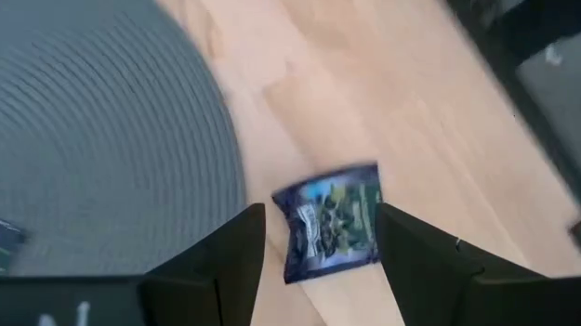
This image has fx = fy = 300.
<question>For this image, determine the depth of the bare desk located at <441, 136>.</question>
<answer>Close to 211 mm.</answer>
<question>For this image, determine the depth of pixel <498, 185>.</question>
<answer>Close to 212 mm.</answer>
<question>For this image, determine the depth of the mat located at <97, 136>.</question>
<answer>Close to 185 mm.</answer>
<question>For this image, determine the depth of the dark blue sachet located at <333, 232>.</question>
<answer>Close to 186 mm.</answer>
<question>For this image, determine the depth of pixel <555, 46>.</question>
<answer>Close to 228 mm.</answer>
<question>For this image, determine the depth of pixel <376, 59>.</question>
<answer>Close to 212 mm.</answer>
